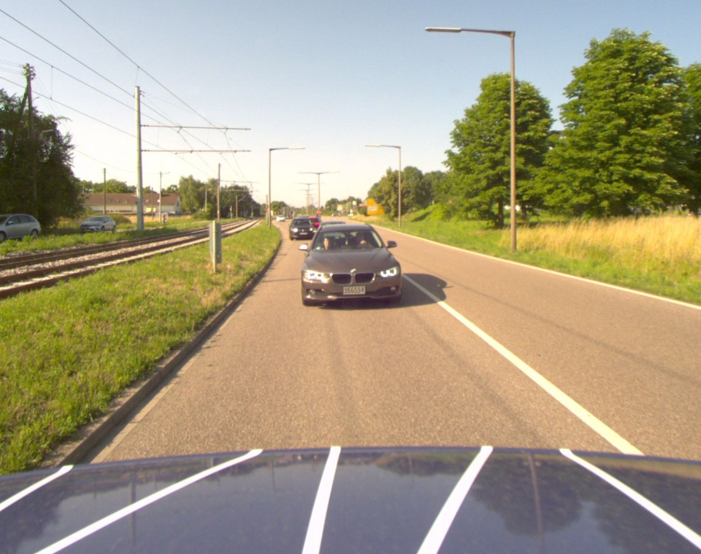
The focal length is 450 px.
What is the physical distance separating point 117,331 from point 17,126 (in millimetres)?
29597

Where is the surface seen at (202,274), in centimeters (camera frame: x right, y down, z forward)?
(-364, -8, 1094)

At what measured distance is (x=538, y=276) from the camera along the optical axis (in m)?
12.1

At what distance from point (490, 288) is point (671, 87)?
760 inches

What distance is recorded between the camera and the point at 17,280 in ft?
32.5

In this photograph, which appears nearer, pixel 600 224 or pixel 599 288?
pixel 599 288

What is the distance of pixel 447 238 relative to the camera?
28.4 meters

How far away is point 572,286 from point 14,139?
110 ft

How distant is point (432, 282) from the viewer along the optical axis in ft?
37.9

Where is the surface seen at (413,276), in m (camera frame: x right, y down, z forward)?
(1.74, -0.07, 12.75)

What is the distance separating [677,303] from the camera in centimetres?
816

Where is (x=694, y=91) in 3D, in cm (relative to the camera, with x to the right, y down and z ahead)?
(2069, -1116, 2648)

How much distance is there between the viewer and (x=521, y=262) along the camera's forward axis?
591 inches

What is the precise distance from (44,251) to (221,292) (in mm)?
12802

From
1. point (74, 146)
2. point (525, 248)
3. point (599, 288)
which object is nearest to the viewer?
point (599, 288)

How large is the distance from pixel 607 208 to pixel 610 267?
42.9ft

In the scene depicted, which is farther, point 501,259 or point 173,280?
point 501,259

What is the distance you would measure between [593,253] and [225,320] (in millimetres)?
11587

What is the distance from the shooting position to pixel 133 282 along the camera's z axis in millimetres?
8425

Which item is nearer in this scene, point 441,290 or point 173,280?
point 173,280

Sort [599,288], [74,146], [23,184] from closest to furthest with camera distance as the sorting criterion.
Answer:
[599,288] < [23,184] < [74,146]

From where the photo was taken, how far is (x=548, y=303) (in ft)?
28.4

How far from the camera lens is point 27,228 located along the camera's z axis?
24905 mm
